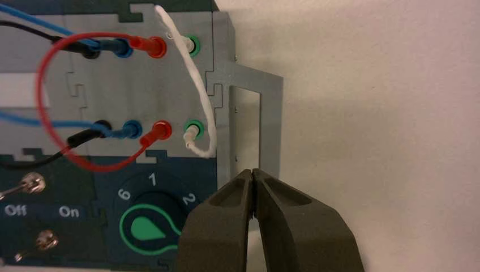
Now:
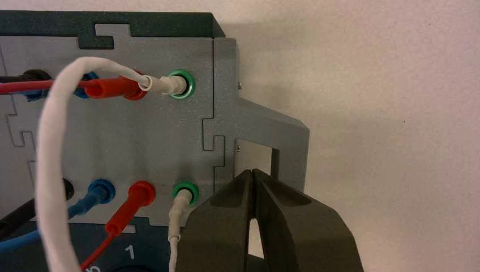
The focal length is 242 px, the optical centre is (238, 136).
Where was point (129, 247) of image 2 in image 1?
[152, 175]
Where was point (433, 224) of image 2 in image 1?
[401, 175]
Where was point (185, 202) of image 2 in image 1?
[194, 134]
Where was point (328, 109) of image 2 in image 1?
[308, 78]
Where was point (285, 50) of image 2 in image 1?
[271, 29]
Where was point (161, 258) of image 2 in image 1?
[176, 184]
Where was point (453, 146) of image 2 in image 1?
[412, 107]
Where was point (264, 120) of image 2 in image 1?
[249, 71]
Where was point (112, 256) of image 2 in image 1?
[138, 183]
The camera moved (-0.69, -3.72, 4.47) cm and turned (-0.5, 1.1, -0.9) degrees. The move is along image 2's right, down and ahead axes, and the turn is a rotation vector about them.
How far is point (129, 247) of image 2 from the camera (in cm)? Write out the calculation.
In image 1: (152, 175)
Lens distortion: small
With the camera's turn undone = (152, 175) rotated by (0.5, -1.1, 0.9) degrees = (146, 172)
Disparity in y = 172 − 247 = -75 px
Pixels from centre = 172 − 136 = 36 px
Depth = (focal length × move down − pixels from centre × move ahead) / disparity = (242 × (-3.72) − 36 × 4.47) / (-75) = (-900.24 − 160.92) / (-75) = -1061.16 / (-75) = 14.1 cm
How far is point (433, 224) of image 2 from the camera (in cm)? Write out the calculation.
In image 1: (401, 175)
Lens distortion: small
With the camera's turn undone = (401, 175) rotated by (0.5, -1.1, 0.9) degrees = (394, 175)
Disparity in y = 175 − 224 = -49 px
Pixels from centre = 175 − 136 = 39 px
Depth = (focal length × move down − pixels from centre × move ahead) / disparity = (242 × (-3.72) − 39 × 4.47) / (-49) = (-900.24 − 174.33) / (-49) = -1074.57 / (-49) = 21.9 cm
